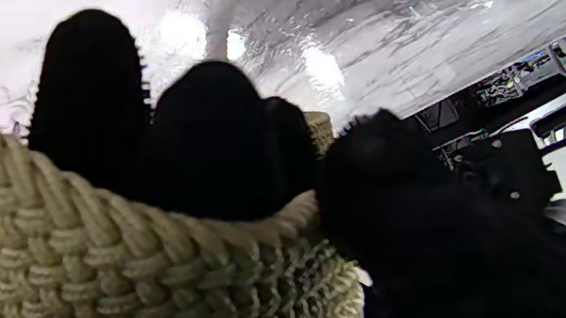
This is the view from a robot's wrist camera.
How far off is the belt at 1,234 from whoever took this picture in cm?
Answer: 6.7 centimetres
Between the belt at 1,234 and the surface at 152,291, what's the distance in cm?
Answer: 2.4 centimetres
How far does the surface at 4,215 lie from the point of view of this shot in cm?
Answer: 6.7 centimetres
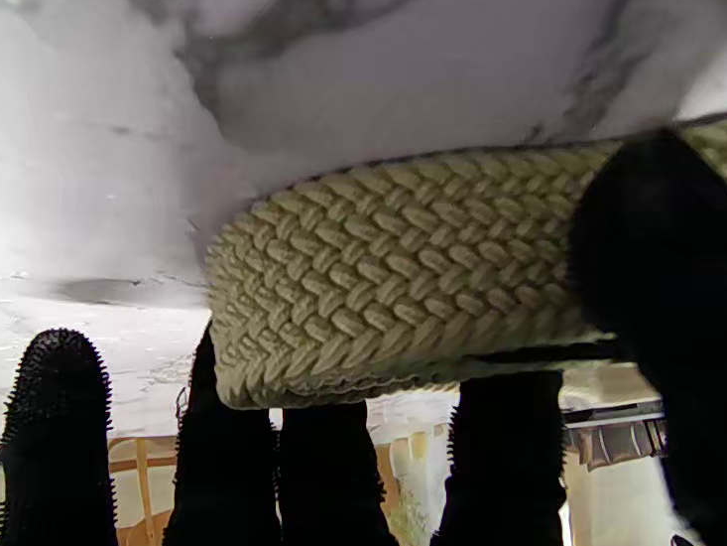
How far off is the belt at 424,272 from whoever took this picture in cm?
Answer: 8.3 centimetres
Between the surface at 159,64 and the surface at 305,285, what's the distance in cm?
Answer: 3.9 centimetres
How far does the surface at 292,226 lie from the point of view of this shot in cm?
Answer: 8.9 centimetres
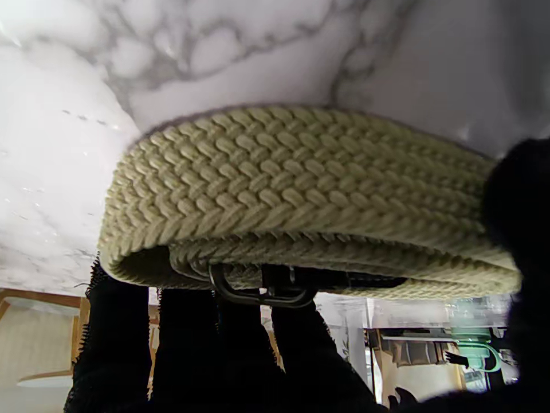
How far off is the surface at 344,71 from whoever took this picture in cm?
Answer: 6.8 centimetres
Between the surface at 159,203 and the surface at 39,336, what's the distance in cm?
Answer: 60.8 centimetres
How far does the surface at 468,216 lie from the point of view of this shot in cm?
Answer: 7.1 centimetres
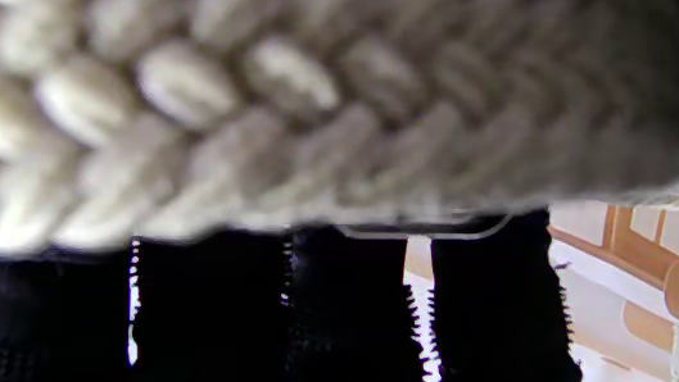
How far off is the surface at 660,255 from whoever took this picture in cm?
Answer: 54.4 centimetres
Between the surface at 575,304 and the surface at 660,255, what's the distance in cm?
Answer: 9.6 centimetres
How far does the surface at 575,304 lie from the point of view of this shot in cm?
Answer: 50.0 centimetres
